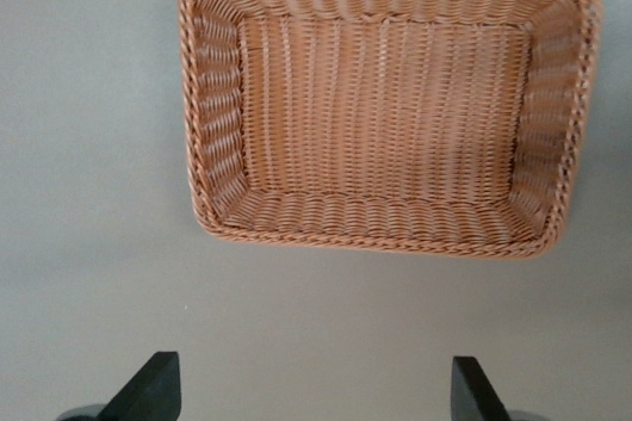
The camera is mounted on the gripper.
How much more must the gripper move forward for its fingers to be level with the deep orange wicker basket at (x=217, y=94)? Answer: Approx. 27.9 centimeters.
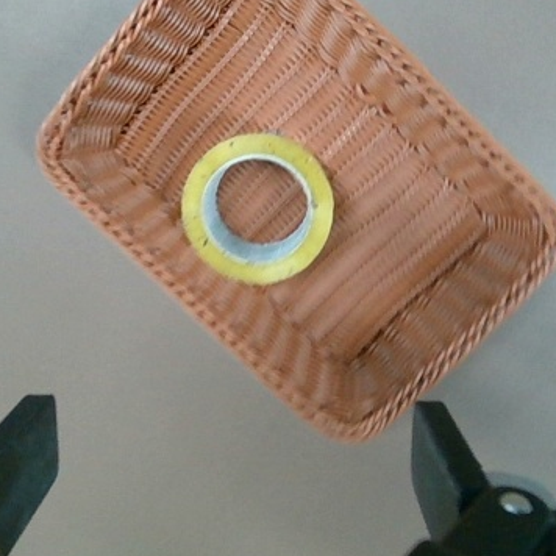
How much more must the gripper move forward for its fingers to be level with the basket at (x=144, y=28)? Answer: Approx. 28.0 centimeters.
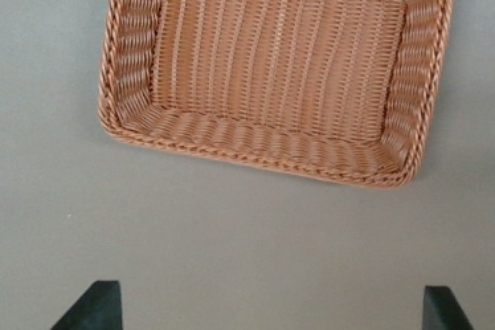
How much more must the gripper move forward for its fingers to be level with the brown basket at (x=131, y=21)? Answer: Approx. 39.0 centimeters.
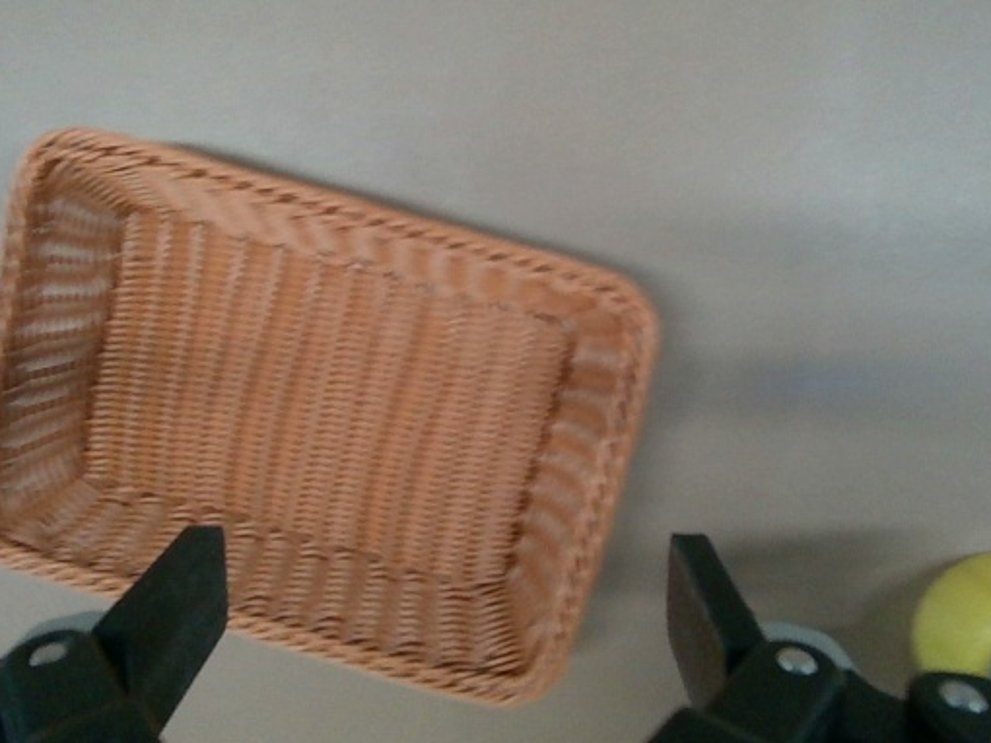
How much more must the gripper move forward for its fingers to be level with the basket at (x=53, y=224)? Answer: Approx. 24.8 centimeters.
